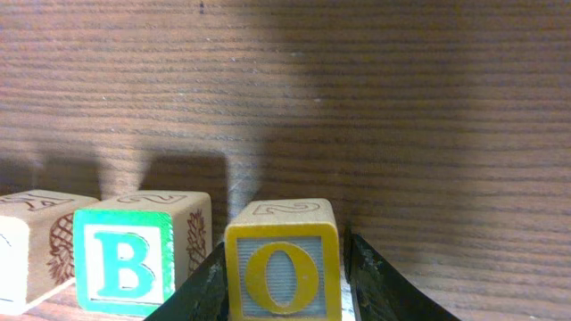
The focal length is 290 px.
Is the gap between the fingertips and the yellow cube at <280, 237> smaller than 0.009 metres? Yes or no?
No.
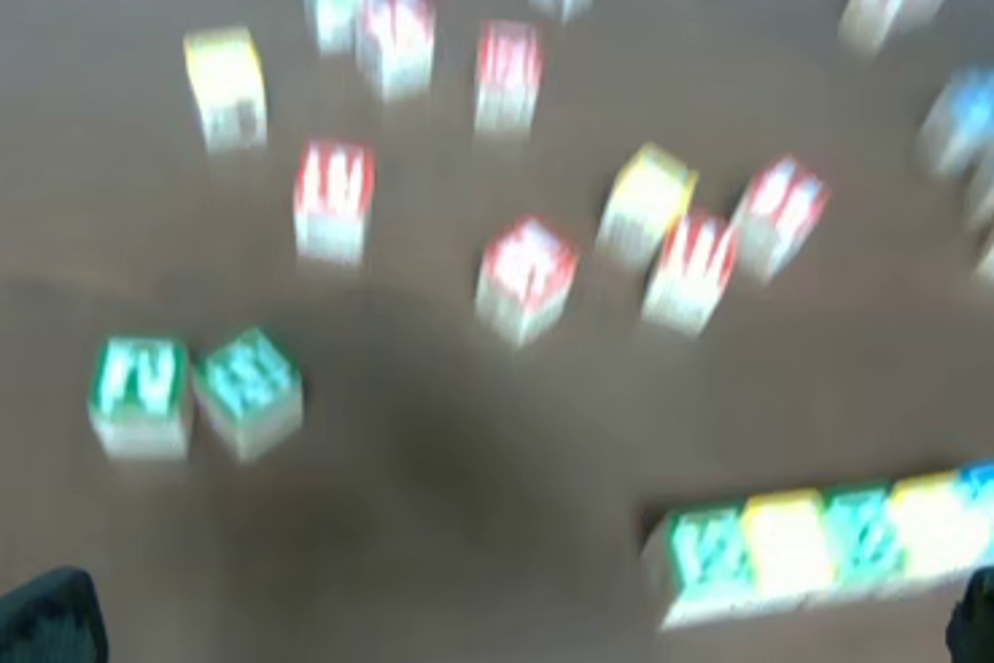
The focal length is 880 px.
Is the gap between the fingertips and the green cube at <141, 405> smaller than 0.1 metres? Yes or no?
No.
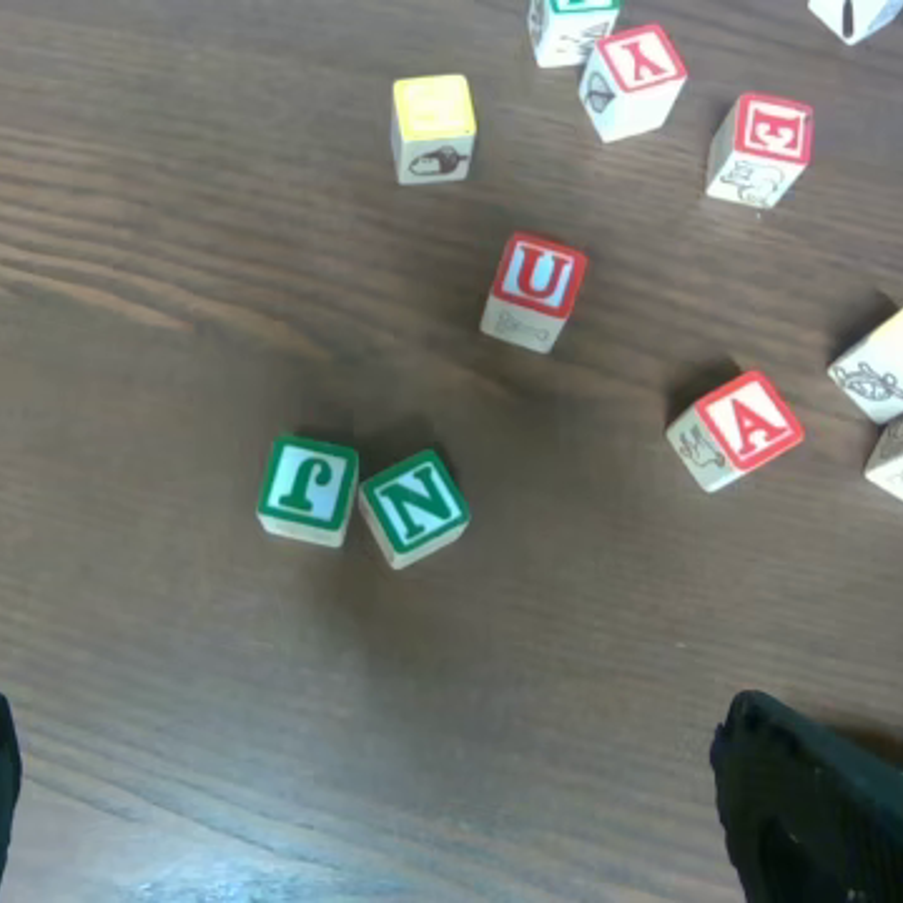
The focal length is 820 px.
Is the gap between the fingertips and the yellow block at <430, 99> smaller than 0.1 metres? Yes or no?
No.
